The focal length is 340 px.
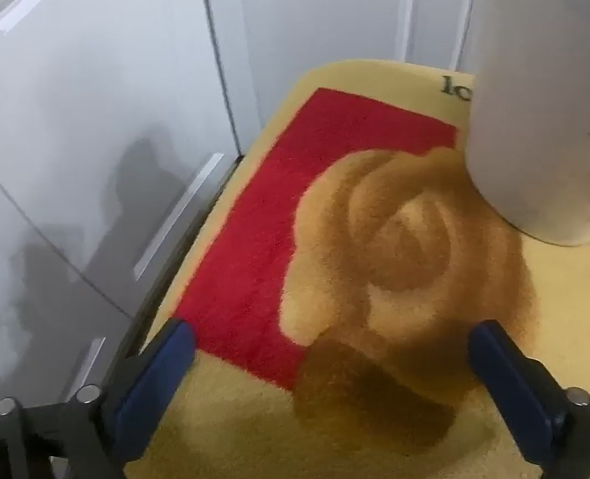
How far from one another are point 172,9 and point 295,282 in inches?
21.70

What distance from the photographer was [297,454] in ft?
0.258

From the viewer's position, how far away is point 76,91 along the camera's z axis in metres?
0.348

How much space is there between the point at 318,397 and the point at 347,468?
22mm

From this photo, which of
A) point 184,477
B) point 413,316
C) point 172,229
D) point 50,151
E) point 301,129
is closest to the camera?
point 184,477

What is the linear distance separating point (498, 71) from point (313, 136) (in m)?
0.086

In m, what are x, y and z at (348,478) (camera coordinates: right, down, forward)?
(0.012, 0.063, 0.073)

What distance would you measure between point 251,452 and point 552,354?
0.097m

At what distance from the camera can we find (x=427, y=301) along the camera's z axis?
10.1 centimetres

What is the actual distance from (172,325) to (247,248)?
3.8 centimetres

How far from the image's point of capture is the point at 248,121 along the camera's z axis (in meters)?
0.725

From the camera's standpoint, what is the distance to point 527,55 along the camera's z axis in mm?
76

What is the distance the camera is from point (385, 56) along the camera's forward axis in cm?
48.1

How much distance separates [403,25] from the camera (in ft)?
1.391

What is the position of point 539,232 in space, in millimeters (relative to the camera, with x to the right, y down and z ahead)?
(95, -2, 109)

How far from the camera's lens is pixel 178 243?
0.679m

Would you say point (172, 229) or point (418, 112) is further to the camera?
point (172, 229)

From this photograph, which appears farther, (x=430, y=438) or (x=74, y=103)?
(x=74, y=103)

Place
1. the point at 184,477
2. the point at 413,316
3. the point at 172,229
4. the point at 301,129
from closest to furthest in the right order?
the point at 184,477 → the point at 413,316 → the point at 301,129 → the point at 172,229

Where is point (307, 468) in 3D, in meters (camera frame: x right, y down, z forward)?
(0.002, 0.061, 0.076)

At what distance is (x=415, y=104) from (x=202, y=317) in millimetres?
145

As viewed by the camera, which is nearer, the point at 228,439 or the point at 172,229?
the point at 228,439

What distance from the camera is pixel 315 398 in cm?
8.8
